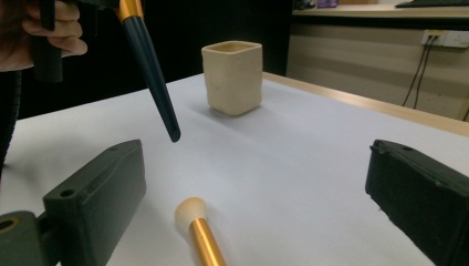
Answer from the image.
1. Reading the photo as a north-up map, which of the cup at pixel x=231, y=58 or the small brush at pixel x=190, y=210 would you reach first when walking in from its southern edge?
the small brush
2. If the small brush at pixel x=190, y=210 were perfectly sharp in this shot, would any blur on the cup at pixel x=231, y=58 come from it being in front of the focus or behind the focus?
behind the focus
